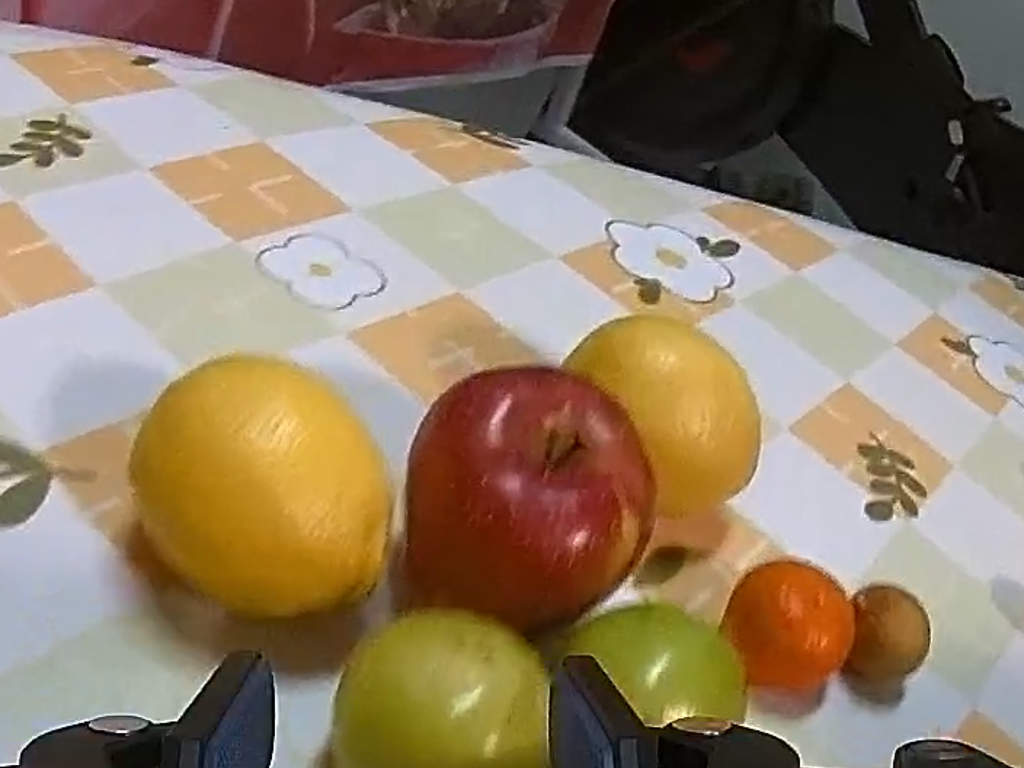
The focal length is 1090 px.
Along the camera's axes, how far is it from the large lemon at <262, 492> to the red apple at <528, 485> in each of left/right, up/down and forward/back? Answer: 57 mm to the right, 1 mm up and 8 mm forward.
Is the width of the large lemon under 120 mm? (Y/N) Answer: Y.
